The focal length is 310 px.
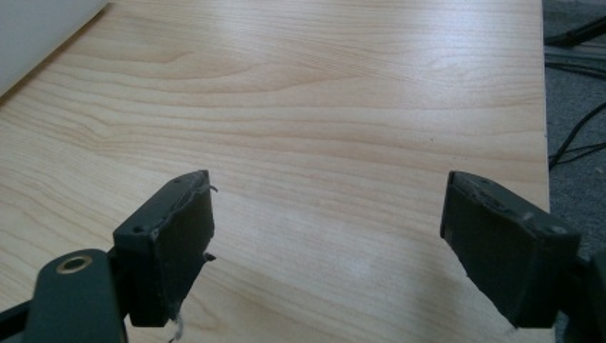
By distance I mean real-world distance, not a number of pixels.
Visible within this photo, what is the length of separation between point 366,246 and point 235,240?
51 millimetres

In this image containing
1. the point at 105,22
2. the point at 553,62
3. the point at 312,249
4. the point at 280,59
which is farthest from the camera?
the point at 553,62

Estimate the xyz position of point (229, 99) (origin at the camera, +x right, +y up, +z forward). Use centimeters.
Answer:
(-4.0, 3.9, 17.0)

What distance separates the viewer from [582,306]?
0.198 feet

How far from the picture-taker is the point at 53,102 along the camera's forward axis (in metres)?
0.188

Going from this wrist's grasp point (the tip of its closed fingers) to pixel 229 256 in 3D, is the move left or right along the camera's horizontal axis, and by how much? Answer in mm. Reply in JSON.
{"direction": "left", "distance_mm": 37}

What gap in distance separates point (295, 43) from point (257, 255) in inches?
5.19

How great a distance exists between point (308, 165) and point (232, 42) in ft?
0.364

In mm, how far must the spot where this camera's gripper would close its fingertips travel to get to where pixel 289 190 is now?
25

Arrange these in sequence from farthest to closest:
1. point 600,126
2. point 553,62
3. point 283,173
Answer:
point 553,62
point 600,126
point 283,173

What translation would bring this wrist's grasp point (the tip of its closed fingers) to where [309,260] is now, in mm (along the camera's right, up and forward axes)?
(-6, -27, 3)

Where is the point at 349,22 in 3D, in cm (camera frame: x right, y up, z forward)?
(3.0, 9.4, 19.6)

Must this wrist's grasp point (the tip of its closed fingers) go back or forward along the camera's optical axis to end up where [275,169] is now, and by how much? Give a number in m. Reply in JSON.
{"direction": "forward", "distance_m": 0.028}

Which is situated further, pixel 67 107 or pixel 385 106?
pixel 67 107

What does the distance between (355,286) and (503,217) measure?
0.185 ft

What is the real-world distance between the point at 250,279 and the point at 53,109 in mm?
166

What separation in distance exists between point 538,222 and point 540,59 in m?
0.137

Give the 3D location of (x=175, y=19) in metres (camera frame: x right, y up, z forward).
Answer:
(-0.092, 0.110, 0.223)

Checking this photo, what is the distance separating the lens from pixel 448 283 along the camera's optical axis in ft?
0.346

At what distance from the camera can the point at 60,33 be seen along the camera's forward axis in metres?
0.212

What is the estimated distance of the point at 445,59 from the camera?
167 millimetres

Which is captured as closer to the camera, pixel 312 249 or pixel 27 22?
pixel 312 249

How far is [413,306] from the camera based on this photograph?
0.338 ft

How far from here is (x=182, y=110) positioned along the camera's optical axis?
6.66 inches

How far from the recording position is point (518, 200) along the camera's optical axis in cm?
7.3

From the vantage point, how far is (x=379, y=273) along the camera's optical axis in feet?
0.362
